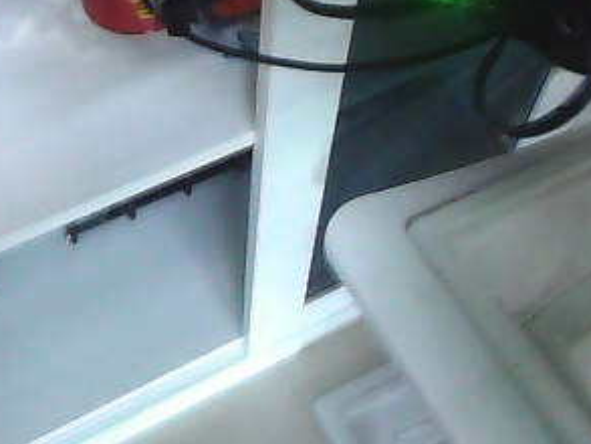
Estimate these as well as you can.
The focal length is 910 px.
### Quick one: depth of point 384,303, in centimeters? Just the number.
80.3

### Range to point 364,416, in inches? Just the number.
45.7

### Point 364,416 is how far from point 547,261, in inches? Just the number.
16.0

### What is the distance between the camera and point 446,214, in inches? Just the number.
33.6

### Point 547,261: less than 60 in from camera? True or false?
True

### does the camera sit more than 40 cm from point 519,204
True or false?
True

